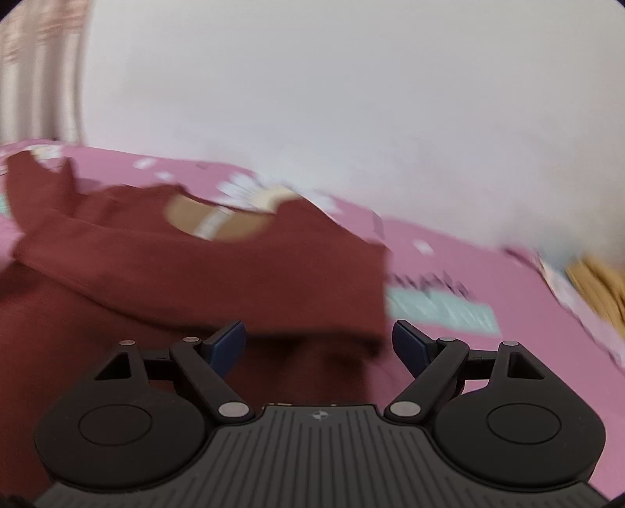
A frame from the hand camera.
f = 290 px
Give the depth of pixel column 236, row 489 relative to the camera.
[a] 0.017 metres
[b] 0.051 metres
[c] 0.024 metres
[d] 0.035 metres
d
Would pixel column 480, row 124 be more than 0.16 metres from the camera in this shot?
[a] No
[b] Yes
b
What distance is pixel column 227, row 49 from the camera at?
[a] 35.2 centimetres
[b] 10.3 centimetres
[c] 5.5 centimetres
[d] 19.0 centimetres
a
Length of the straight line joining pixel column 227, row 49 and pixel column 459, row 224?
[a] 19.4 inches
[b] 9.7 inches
a
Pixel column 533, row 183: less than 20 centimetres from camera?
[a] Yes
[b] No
b
